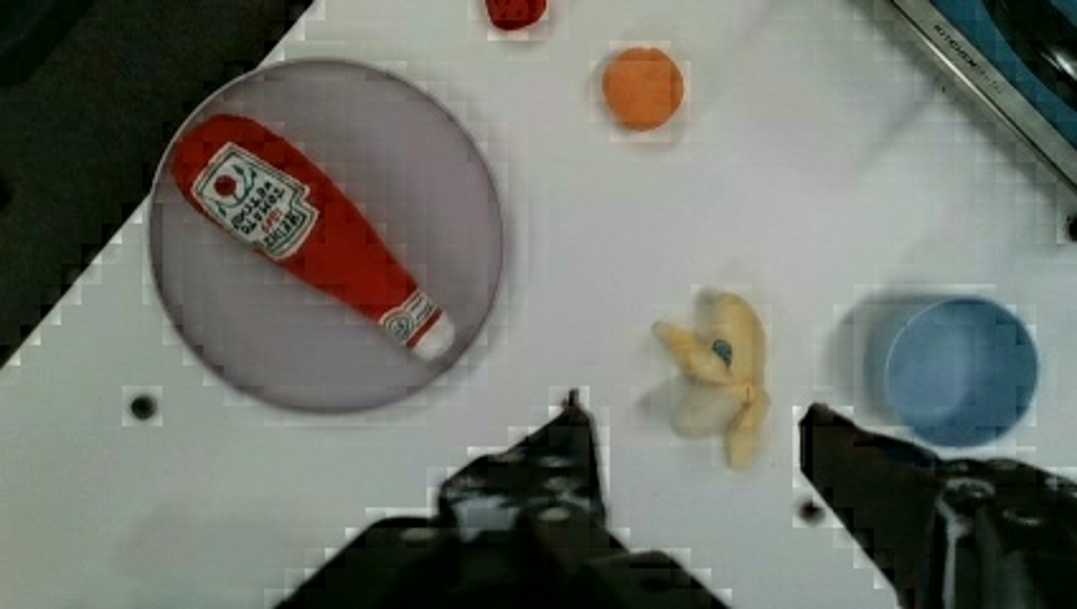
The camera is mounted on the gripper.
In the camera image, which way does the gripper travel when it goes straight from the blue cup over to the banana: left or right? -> left
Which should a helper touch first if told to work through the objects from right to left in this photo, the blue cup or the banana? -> the blue cup
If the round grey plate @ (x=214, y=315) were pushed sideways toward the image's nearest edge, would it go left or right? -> left
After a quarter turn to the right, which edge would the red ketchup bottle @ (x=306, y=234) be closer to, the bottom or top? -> top
